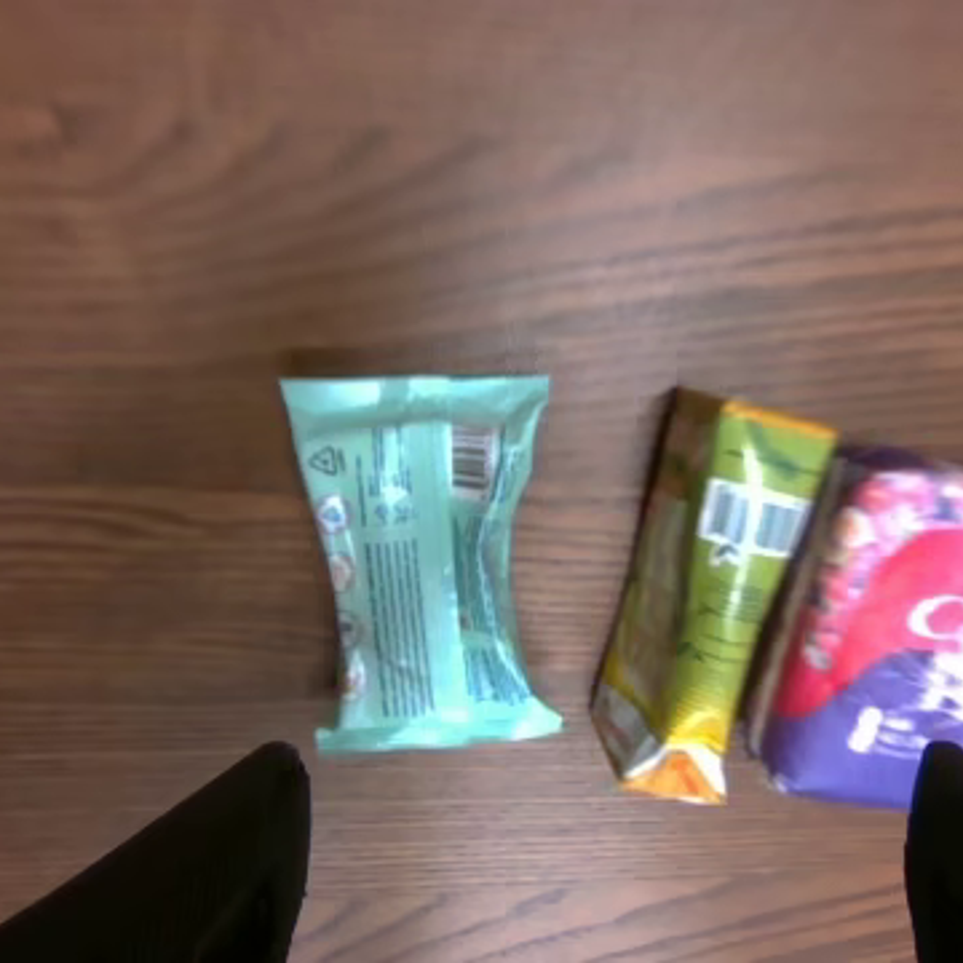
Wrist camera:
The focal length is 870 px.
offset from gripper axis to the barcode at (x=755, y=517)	1.9 inches right and 2.1 inches down.
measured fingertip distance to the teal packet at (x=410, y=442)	8.1 inches.
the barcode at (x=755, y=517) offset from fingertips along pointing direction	6.5 inches.
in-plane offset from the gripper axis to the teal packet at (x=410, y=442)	2.4 inches left and 1.6 inches down.
